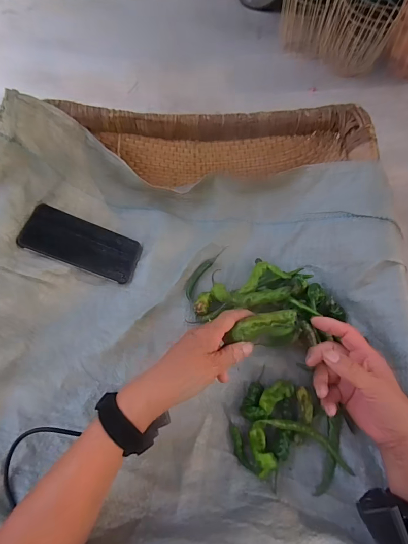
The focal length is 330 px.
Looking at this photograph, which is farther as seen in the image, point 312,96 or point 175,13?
point 175,13

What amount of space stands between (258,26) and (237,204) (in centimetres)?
222.6

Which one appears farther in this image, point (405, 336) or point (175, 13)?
point (175, 13)

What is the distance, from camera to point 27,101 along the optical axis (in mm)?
500

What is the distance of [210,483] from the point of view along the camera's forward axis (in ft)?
1.229

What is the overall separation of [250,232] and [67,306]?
1.058ft

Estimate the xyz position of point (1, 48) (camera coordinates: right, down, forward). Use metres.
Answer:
(-1.198, -1.318, 1.977)

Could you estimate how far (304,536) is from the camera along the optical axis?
1.060ft

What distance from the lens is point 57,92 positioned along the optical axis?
1.802m

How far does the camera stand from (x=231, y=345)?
36.9 centimetres

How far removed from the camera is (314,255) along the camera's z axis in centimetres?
52.3

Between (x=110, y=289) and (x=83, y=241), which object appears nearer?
(x=110, y=289)

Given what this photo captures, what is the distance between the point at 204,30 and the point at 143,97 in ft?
2.990

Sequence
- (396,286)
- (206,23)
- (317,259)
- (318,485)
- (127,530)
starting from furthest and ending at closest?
(206,23) → (317,259) → (396,286) → (318,485) → (127,530)

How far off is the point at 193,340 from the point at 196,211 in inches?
12.27

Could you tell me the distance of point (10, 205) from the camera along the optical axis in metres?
0.490

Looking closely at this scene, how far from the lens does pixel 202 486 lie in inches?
14.63

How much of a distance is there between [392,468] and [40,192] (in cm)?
59.4

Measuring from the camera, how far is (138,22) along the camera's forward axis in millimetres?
2245

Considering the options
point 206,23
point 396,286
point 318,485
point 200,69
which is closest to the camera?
point 318,485

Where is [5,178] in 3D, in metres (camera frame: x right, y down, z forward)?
(-0.301, -0.141, 0.507)

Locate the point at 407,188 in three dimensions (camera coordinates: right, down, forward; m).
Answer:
(0.909, -0.373, 1.496)

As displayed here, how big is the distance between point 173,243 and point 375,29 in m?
1.924
